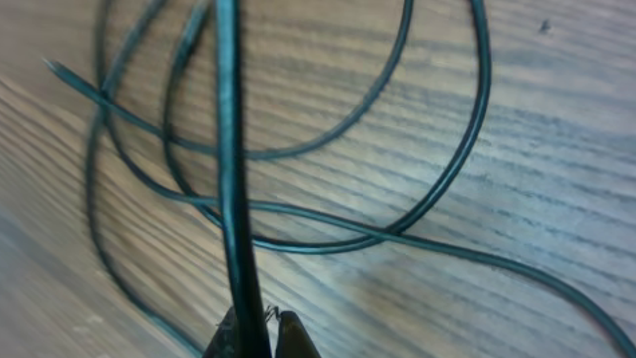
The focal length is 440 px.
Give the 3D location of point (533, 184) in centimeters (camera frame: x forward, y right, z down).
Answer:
(17.8, 8.3, 0.2)

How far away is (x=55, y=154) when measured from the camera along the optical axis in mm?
239

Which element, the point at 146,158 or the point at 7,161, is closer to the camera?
the point at 146,158

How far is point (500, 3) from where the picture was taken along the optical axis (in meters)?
0.193

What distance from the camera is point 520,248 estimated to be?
0.176 meters

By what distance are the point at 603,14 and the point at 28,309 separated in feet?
1.015

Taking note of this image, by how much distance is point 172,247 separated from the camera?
21.1cm

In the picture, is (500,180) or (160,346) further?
(160,346)

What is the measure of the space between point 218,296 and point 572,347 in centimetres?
14.2

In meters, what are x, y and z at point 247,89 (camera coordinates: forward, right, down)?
(0.215, -0.036, -0.045)

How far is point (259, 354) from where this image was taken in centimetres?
7.4

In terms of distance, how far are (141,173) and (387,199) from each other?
0.128 m

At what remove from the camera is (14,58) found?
260 mm

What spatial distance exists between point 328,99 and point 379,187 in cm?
4.7

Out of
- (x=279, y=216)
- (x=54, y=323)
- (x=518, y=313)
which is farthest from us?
(x=54, y=323)

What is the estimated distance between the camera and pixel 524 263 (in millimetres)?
174

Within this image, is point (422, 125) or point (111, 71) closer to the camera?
point (422, 125)

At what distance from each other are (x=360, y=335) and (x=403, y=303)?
0.073 ft

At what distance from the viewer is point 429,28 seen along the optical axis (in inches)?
7.80

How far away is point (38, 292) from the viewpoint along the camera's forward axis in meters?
0.227

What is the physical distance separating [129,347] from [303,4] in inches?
7.54

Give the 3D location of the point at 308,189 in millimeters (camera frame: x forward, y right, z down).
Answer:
(199, -5, 5)

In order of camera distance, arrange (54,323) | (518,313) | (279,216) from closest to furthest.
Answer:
(518,313)
(279,216)
(54,323)
